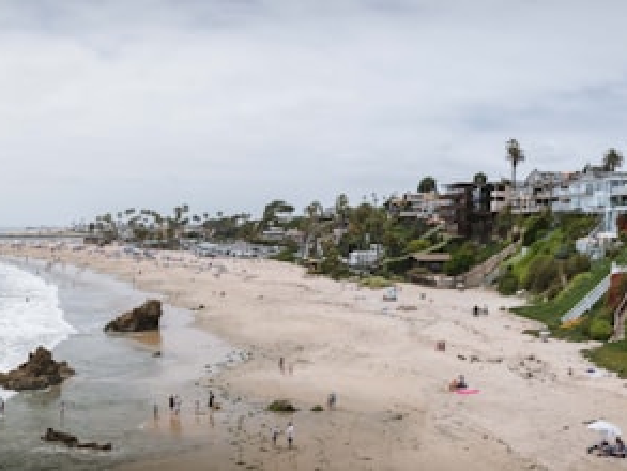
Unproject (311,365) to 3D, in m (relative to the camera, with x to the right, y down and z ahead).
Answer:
(-0.02, 5.81, 46.79)

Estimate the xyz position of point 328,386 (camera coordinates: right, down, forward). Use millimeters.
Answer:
(654, 5957, 41101)

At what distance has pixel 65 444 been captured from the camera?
32.1 m

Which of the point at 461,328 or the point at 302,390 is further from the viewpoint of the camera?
the point at 461,328

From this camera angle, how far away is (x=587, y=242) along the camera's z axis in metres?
72.0

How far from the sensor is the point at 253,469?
94.4 ft

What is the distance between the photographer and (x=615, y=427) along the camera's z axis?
29.2 meters

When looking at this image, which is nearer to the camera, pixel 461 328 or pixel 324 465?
pixel 324 465

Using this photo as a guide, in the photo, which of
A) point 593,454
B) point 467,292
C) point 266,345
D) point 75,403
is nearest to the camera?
point 593,454

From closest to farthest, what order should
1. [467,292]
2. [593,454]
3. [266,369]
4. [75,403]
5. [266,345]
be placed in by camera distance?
[593,454]
[75,403]
[266,369]
[266,345]
[467,292]

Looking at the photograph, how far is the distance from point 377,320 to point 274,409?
2730cm

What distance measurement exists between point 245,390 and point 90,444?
970cm

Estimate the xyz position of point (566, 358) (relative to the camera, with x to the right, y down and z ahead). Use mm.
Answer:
(10702, 5199, 43214)

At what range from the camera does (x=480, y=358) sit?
45131 mm

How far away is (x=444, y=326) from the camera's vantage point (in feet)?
188

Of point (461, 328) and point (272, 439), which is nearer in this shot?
point (272, 439)

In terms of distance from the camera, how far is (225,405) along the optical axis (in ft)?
124

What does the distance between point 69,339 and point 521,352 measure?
84.0ft

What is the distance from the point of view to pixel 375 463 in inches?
1150

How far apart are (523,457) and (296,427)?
26.6 feet

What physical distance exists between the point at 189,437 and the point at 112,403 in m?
6.76

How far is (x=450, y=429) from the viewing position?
32698 millimetres

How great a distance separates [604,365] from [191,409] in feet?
53.4
